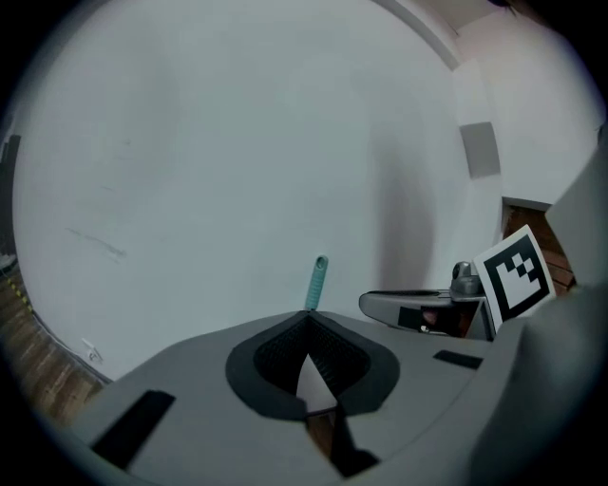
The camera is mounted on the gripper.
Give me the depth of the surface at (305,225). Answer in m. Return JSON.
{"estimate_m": 0.246}
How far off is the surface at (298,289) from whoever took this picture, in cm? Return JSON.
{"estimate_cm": 27.1}
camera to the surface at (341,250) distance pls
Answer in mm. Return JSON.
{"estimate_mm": 277}
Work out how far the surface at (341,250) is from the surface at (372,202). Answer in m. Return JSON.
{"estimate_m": 0.117}
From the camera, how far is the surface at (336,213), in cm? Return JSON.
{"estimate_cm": 25.6}
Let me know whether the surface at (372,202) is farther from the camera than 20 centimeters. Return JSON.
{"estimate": true}
